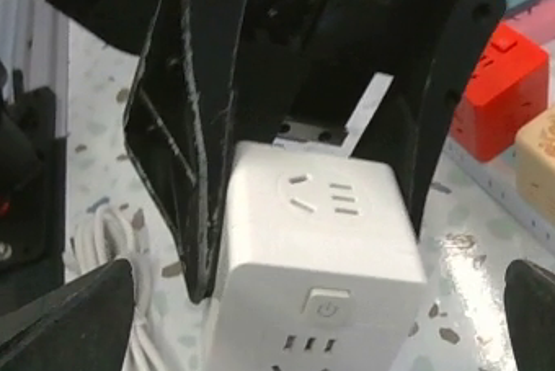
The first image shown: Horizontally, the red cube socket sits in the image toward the right.
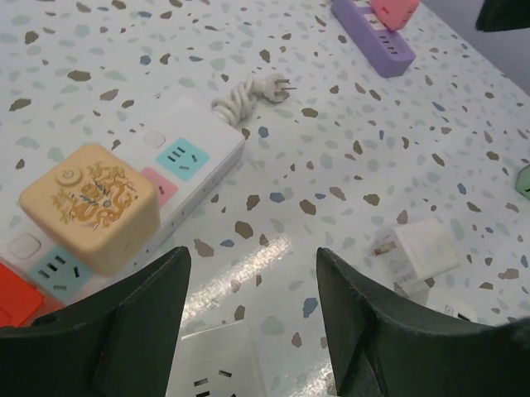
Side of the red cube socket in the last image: left.
